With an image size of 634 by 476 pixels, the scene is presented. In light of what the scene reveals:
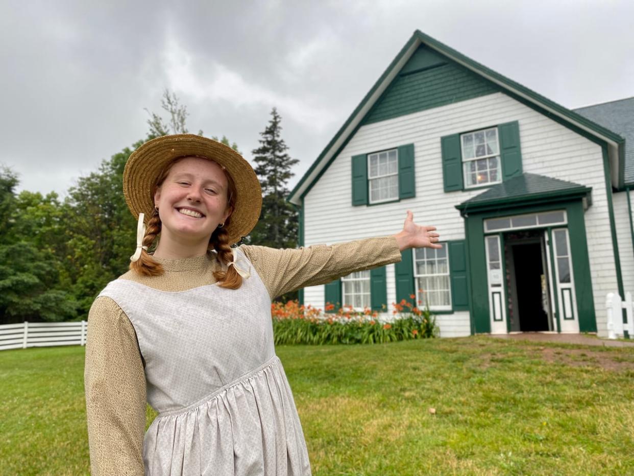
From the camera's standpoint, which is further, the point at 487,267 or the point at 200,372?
the point at 487,267

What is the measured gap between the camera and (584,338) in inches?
310

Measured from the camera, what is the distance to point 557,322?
29.7ft

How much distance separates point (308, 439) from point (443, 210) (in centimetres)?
841

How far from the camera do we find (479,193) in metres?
10.4

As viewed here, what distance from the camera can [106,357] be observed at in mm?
1206

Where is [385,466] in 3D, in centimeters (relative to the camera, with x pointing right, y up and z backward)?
(50, -168, -311)

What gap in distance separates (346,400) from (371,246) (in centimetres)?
332

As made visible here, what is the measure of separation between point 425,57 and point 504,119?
2989 millimetres

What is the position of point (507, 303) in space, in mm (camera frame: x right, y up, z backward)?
(4282, -1473, -9469)

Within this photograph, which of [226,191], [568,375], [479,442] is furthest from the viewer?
[568,375]

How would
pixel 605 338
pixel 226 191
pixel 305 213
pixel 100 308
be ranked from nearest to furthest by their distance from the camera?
pixel 100 308 < pixel 226 191 < pixel 605 338 < pixel 305 213

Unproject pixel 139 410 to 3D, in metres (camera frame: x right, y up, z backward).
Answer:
(-0.53, -0.51, -1.26)

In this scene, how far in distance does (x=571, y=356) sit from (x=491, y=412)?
2.82m

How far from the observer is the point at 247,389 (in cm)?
140

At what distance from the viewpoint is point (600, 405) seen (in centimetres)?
406

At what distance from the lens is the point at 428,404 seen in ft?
14.5

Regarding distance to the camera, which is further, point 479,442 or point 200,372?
point 479,442

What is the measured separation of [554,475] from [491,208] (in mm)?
7449

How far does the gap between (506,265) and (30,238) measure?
1021 inches

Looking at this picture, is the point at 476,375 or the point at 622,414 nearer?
the point at 622,414

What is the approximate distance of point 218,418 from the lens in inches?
51.6

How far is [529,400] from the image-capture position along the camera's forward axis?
14.2 ft
